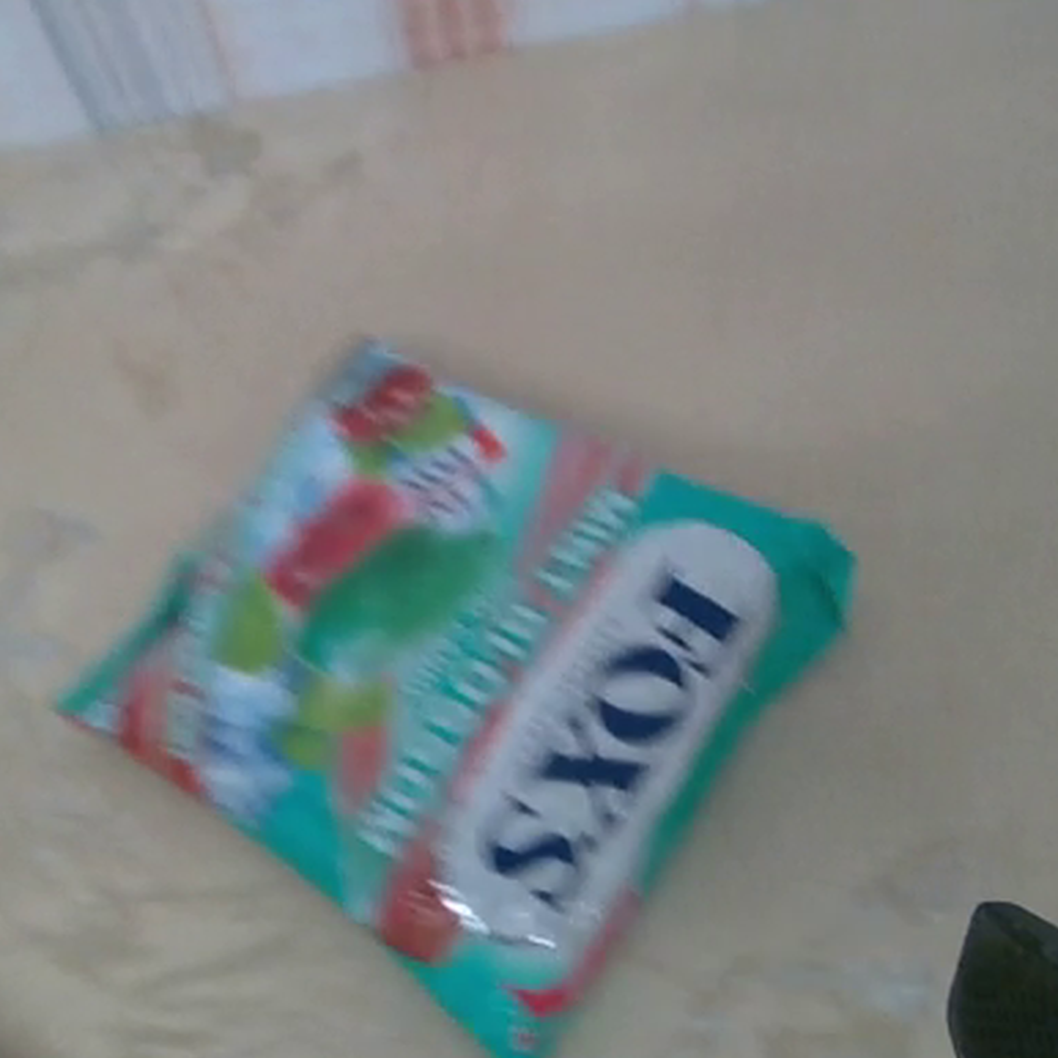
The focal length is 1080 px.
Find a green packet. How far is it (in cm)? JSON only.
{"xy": [464, 661], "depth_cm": 22.7}
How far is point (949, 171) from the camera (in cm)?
32.1
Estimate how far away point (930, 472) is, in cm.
26.9
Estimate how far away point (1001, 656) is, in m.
0.242
